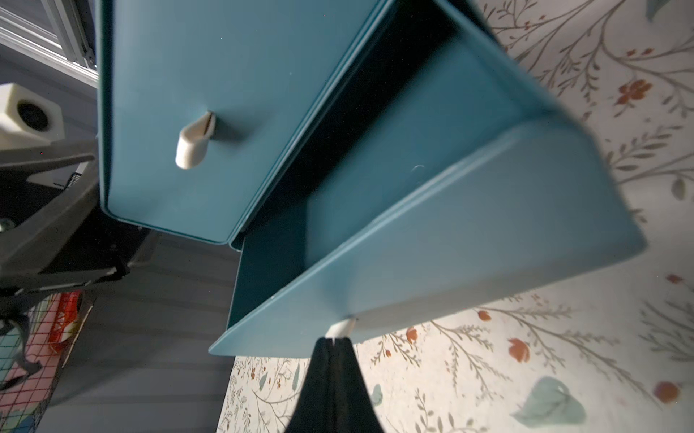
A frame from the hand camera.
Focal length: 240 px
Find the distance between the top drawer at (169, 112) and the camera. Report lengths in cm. The depth is 10.4cm.
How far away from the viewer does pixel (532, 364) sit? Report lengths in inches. 5.4in from the camera.
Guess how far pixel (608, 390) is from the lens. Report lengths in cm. Roughly 11.3cm from the viewpoint.
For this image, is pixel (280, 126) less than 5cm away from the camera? no
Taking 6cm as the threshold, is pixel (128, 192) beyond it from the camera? yes
